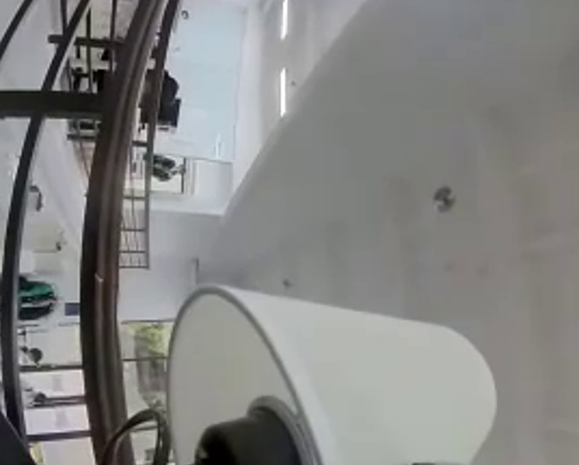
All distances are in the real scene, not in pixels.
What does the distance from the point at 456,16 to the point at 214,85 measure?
13.575 feet

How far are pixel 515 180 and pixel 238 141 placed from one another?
13.358 feet

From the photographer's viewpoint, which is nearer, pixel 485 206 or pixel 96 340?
pixel 96 340

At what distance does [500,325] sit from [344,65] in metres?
2.35

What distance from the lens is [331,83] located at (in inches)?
98.63

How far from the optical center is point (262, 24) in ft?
18.85

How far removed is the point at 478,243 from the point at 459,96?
1241mm

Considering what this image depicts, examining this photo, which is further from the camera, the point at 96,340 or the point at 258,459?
the point at 96,340

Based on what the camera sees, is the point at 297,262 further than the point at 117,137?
Yes

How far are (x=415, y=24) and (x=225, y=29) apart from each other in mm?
4511

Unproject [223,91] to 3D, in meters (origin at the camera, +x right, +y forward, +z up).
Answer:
(-1.071, 5.275, 2.224)

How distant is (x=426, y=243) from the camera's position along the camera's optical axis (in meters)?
3.08

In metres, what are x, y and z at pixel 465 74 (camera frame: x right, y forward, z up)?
(1.245, 2.208, 1.258)

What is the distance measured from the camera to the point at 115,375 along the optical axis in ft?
2.02

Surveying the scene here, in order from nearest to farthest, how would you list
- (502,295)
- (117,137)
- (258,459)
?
(258,459), (117,137), (502,295)

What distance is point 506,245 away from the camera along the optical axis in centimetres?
224.6

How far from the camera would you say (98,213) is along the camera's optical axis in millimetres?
698

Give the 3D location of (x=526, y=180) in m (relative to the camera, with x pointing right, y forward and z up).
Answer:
(1.791, 2.159, 0.496)

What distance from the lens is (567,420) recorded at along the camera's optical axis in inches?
58.76

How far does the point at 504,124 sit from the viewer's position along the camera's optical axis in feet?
7.82

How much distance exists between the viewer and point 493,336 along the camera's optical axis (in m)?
2.23

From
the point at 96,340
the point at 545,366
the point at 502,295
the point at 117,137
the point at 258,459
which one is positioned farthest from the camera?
the point at 502,295

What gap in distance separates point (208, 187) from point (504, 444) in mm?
5033
